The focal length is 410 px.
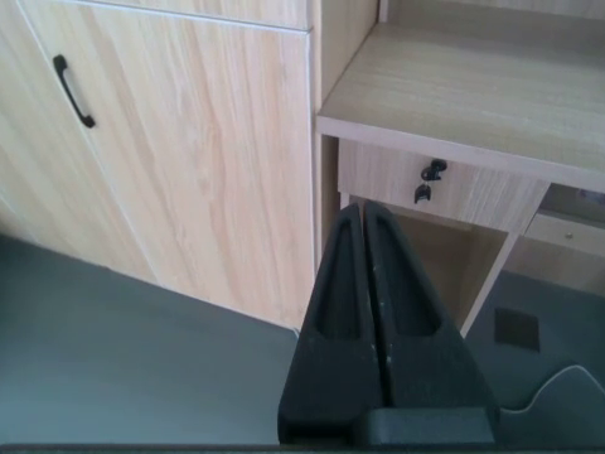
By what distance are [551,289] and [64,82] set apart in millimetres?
1086

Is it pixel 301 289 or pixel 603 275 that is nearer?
pixel 301 289

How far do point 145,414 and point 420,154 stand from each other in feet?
2.446

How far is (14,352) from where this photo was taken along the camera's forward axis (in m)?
0.954

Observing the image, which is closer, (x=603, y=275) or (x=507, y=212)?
(x=507, y=212)

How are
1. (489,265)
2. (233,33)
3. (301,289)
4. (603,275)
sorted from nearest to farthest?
(233,33)
(489,265)
(301,289)
(603,275)

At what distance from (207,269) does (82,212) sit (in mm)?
276

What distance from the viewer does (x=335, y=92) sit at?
552mm

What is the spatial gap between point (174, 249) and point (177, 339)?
24.2 cm

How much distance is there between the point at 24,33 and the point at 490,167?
2.070 ft

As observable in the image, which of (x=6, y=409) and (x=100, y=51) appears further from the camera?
(x=6, y=409)

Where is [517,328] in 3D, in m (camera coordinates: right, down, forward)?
(0.496, 0.236, 0.951)

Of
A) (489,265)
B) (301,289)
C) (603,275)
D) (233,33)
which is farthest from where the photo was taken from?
(603,275)

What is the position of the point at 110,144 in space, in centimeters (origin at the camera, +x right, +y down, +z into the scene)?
(-30.6, -13.0, 68.9)

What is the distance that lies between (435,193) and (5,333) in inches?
39.15

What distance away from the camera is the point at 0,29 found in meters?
0.604

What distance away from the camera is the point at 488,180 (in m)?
0.509

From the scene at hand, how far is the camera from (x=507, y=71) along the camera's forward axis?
0.581m

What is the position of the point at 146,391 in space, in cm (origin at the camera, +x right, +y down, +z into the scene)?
(-32.5, 34.6, 89.0)

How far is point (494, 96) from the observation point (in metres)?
0.541

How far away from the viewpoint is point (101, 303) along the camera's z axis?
3.352ft

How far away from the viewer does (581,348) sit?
0.916 metres

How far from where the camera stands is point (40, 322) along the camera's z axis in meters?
0.996
